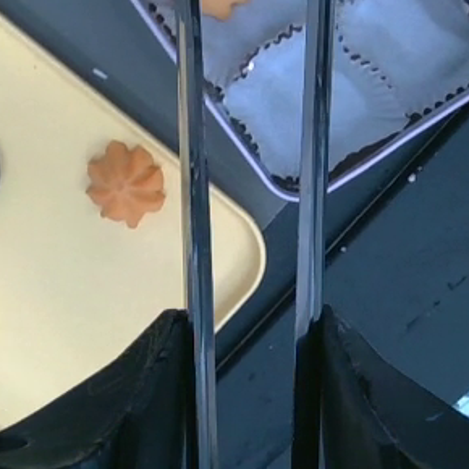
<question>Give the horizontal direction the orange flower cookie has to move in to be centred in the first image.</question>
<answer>Right</answer>
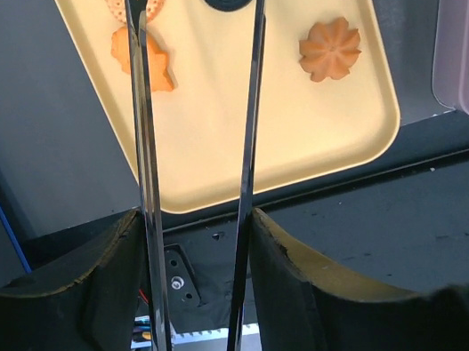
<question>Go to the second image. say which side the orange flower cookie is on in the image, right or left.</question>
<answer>Right</answer>
